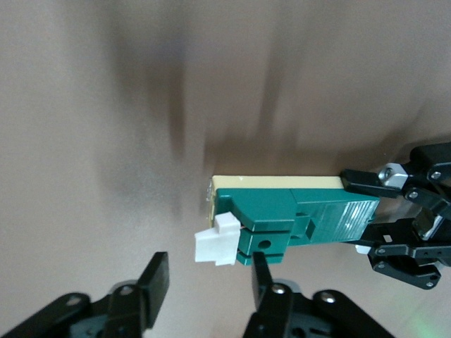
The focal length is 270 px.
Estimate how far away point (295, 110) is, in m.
0.178
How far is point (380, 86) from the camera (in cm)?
17.8
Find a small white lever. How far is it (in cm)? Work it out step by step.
Location: (215, 247)
Opposite edges: (195, 239), (239, 239)
Size in pixels = 239 - 195 = 44 px
Actual size ~ 2.7 cm
Distance from the camera = focal length * actual size / size in pixels = 270 * 2.7 / 44 = 16.6 cm
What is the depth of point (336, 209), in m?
0.191
